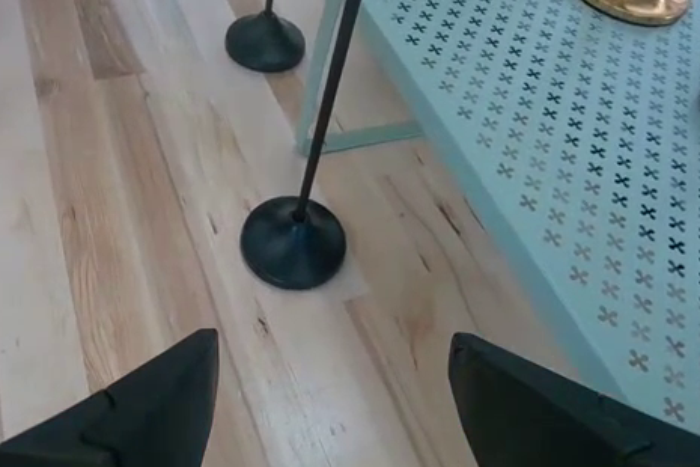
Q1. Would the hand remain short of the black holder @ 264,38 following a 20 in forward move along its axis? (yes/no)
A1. No.

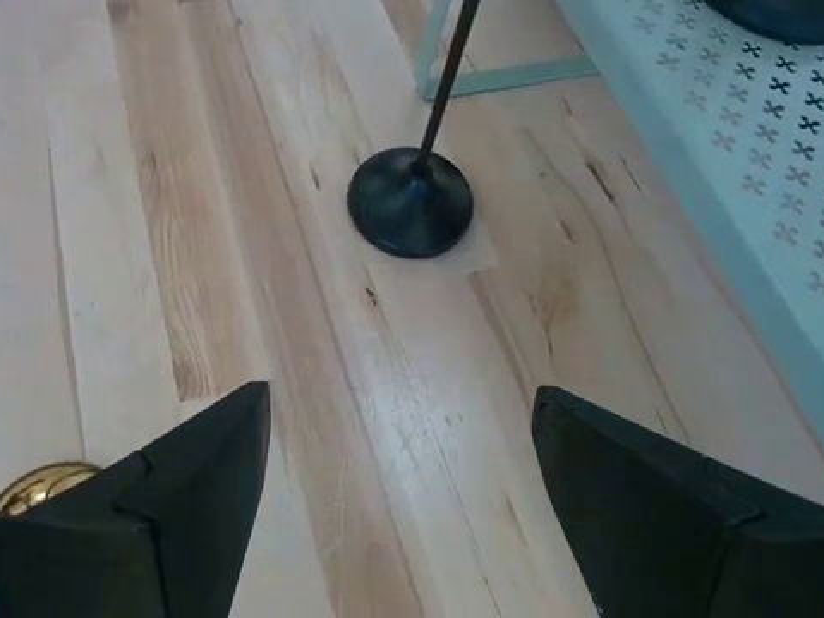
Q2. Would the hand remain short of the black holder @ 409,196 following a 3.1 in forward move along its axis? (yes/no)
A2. Yes.

